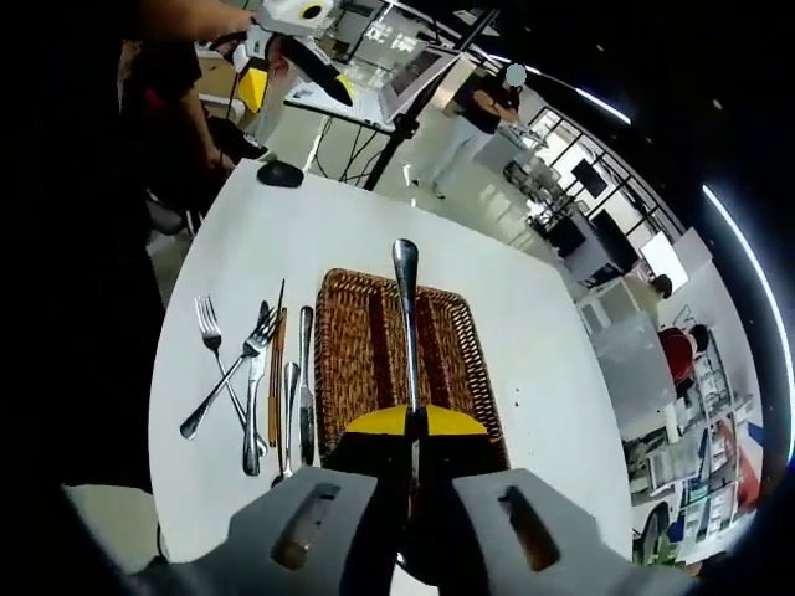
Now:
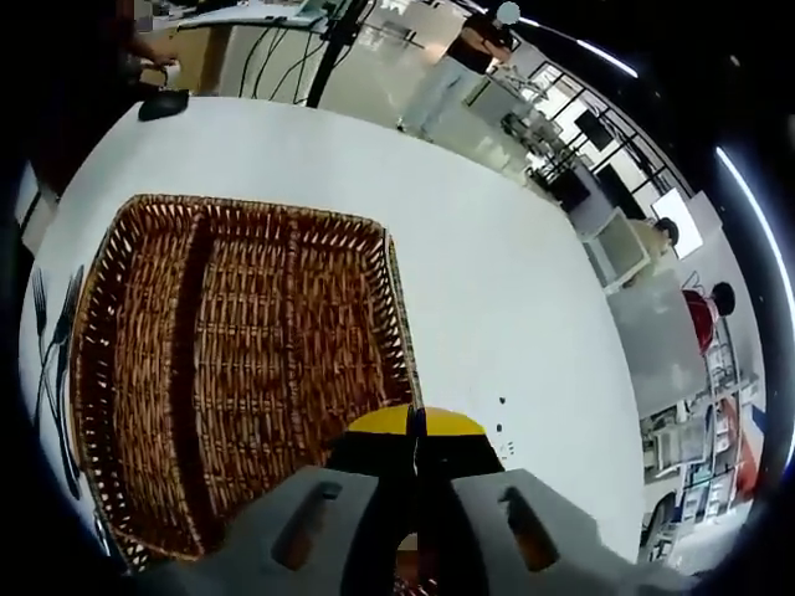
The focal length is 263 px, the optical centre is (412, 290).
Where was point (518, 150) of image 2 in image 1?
[518, 198]
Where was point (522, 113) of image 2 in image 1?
[523, 161]
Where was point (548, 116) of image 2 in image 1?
[547, 162]
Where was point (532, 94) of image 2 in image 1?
[532, 143]
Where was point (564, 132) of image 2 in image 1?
[562, 178]
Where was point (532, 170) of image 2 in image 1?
[531, 218]
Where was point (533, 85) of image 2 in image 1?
[534, 133]
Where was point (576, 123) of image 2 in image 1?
[573, 173]
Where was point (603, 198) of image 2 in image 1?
[597, 242]
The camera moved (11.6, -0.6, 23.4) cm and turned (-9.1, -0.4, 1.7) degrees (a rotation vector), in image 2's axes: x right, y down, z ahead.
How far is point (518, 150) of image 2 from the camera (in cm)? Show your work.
In image 1: (518, 198)
Lens distortion: too large to triangulate
Depth by eye: about 410.2 cm
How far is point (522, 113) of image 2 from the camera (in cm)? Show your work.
In image 1: (523, 161)
Lens distortion: too large to triangulate
Depth by eye: about 411.3 cm
